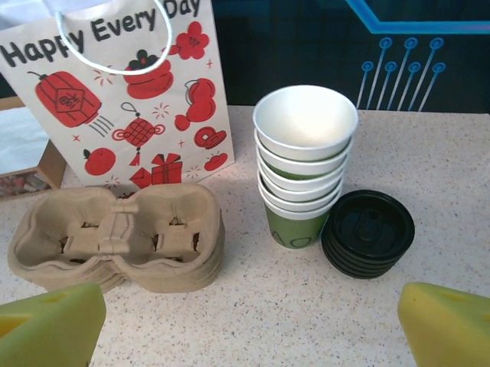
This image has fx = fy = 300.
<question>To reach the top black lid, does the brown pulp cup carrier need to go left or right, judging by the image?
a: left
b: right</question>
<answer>b: right</answer>
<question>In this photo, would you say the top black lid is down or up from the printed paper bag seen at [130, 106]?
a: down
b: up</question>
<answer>a: down</answer>
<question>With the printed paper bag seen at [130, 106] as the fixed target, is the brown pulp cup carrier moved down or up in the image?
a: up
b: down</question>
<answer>a: up</answer>
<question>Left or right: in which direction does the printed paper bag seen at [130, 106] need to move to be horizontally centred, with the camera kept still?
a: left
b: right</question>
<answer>b: right</answer>
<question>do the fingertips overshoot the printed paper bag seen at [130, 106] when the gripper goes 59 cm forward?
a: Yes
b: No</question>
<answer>a: Yes</answer>
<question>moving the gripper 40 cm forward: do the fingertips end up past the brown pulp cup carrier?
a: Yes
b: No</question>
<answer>a: Yes</answer>
